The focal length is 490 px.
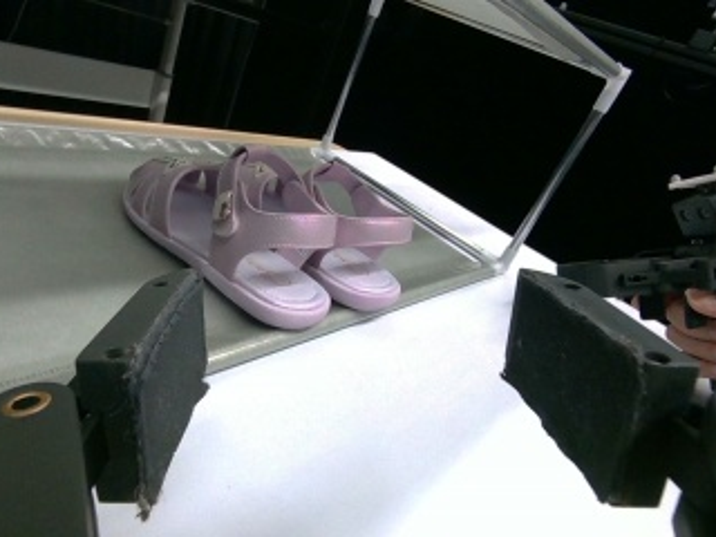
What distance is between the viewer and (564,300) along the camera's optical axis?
0.289 feet

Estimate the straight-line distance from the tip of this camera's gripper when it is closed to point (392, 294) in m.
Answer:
0.196

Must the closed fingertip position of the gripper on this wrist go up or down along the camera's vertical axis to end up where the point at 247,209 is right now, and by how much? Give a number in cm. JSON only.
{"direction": "up", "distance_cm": 3.7}

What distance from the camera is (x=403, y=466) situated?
0.728 ft

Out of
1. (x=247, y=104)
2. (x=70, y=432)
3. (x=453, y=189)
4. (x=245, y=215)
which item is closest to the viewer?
(x=70, y=432)

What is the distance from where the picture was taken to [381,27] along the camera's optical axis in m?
1.565

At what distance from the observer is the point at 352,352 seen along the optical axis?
0.280 m

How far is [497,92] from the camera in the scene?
52.96 inches

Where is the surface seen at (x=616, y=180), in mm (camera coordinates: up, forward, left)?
(215, 1238, -626)

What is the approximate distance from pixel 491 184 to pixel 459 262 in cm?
99.3

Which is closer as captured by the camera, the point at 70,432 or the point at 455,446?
the point at 70,432

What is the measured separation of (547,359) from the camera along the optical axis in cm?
9.1

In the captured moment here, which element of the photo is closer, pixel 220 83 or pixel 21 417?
pixel 21 417

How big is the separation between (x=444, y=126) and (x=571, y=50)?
1164mm

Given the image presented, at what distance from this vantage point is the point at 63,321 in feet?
0.681

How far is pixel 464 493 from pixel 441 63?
1.417 meters

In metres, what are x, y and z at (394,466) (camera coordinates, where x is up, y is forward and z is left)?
(-0.089, 0.220, -0.016)

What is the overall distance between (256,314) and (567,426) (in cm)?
18.6

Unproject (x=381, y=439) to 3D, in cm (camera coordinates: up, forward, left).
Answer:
(-8.1, 23.1, -1.1)

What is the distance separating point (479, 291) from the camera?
422 millimetres

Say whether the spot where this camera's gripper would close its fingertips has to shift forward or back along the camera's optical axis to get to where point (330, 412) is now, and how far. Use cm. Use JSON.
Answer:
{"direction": "forward", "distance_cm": 11.8}

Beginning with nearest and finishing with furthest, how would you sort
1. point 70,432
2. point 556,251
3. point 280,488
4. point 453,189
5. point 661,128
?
point 70,432 → point 280,488 → point 661,128 → point 556,251 → point 453,189

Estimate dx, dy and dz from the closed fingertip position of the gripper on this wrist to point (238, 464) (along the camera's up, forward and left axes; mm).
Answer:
(-70, 74, 47)

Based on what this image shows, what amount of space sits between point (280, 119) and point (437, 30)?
0.649m

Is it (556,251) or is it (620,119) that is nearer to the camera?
(620,119)

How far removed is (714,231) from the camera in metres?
0.375

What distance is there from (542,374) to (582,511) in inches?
7.72
